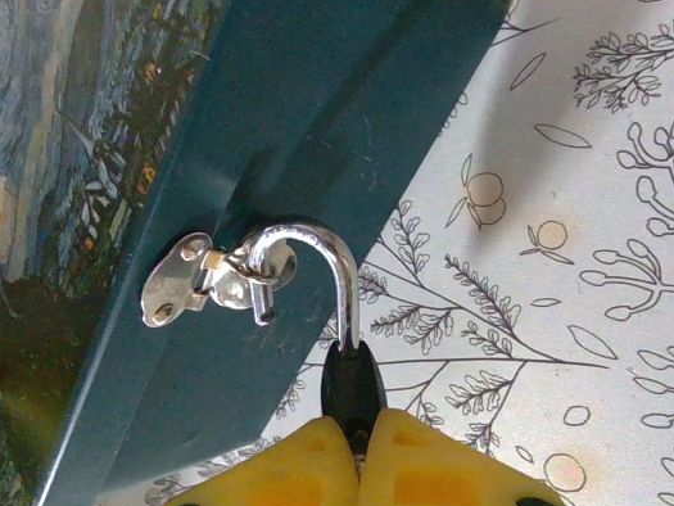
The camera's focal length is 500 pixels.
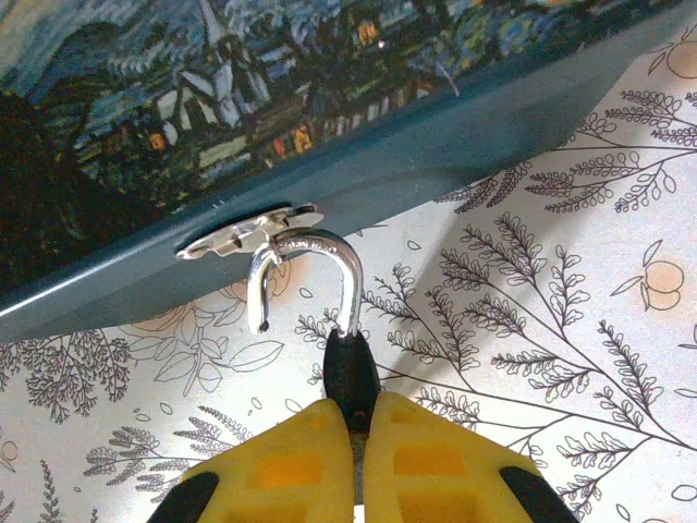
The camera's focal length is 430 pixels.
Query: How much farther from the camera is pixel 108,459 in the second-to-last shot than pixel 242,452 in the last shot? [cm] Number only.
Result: 4.8
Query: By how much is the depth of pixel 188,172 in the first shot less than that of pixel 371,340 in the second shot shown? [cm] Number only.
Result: 5.0
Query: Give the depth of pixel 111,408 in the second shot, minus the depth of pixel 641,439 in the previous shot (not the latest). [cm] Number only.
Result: 5.0
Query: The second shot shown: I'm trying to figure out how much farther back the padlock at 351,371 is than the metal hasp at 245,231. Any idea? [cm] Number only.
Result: 2.1
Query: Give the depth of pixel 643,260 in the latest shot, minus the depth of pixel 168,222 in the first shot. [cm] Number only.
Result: 3.0
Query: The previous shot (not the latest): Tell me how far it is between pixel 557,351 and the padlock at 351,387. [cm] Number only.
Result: 5.2
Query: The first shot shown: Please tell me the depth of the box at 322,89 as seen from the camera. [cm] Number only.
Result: 9.2
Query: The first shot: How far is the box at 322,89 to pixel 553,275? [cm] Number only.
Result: 6.8
